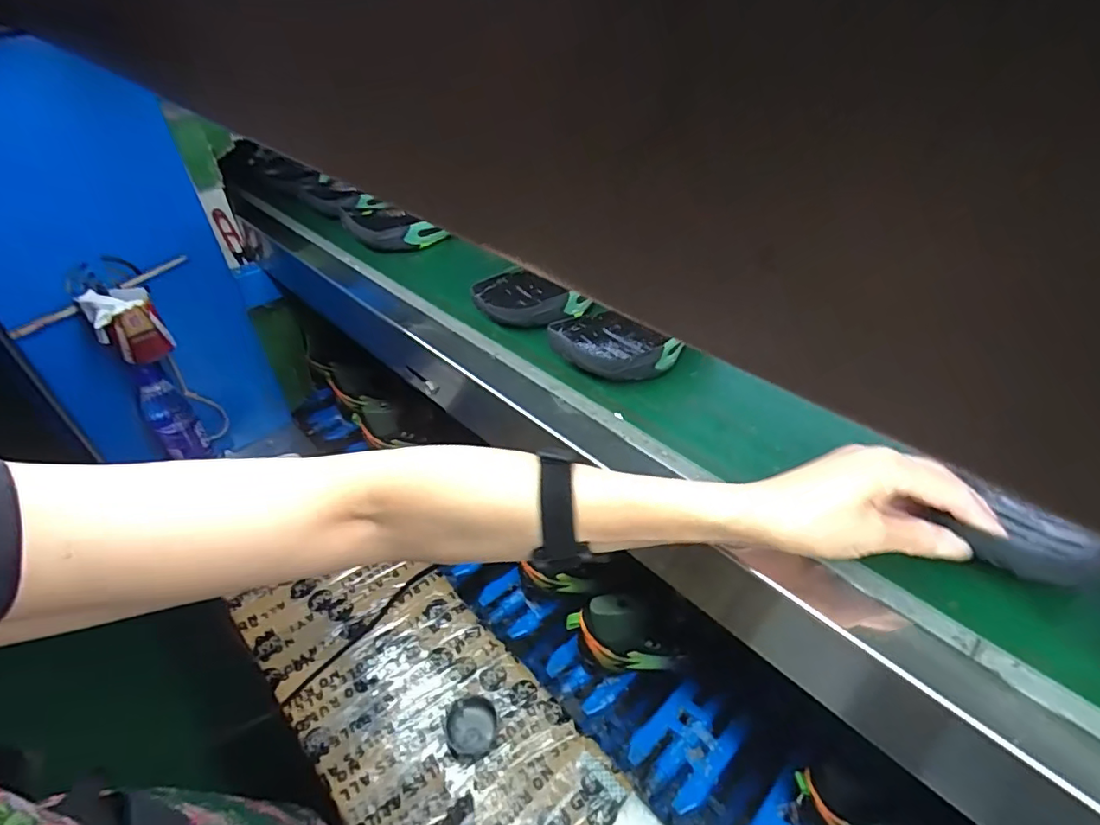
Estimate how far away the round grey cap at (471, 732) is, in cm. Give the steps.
Edges: (471, 696), (471, 760)
Real size ≈ 7.4 cm
Size in pixels = 760 - 696 = 64 px
Focal length ≈ 550 px
Distance = focal length × real size / size in pixels = 550 × 7.4 / 64 = 63.6 cm
